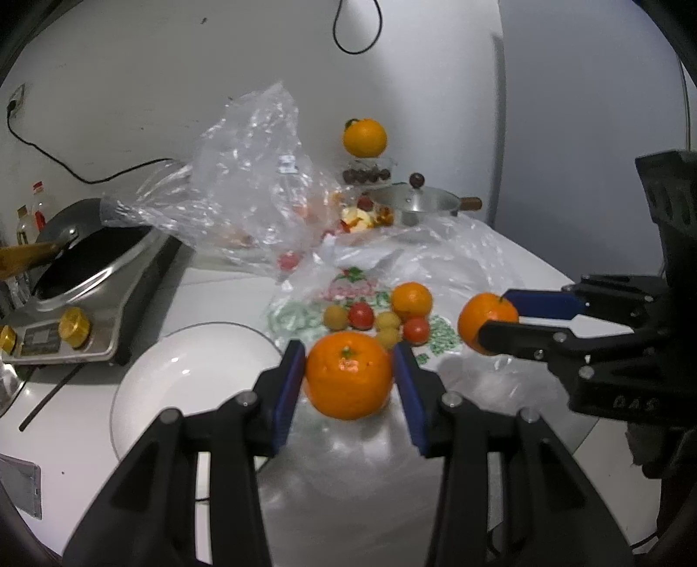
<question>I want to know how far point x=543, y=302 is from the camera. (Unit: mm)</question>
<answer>roughly 137 millimetres</answer>
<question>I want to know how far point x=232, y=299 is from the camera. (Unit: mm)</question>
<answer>roughly 332 millimetres</answer>
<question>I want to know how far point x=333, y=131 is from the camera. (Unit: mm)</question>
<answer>roughly 587 millimetres</answer>
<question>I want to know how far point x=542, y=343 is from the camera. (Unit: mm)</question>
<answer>roughly 101 millimetres</answer>
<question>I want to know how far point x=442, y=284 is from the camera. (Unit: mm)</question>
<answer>roughly 315 millimetres</answer>
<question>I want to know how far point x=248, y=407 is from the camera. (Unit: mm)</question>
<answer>roughly 73 millimetres</answer>
